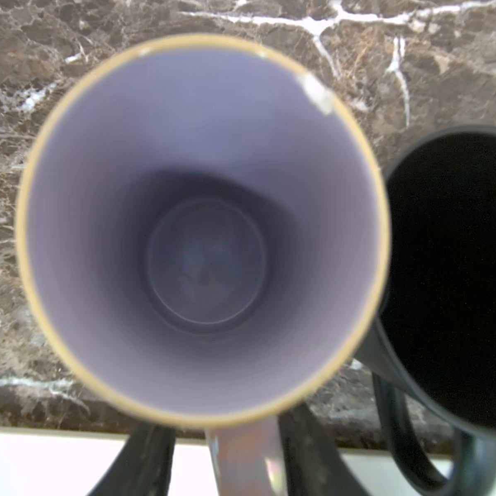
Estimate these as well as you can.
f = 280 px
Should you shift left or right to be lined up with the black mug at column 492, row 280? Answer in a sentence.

Compared with the jaws, the black mug at column 492, row 280 is off to the right.

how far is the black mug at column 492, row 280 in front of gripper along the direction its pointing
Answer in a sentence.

Measured along the approach axis, the fingertips are short of the black mug at column 492, row 280 by 3.6cm.

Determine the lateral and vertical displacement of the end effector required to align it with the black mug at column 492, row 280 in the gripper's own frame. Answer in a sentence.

The alignment correction needed for the black mug at column 492, row 280 in gripper coordinates is 11.3cm to the right and 2.3cm up.

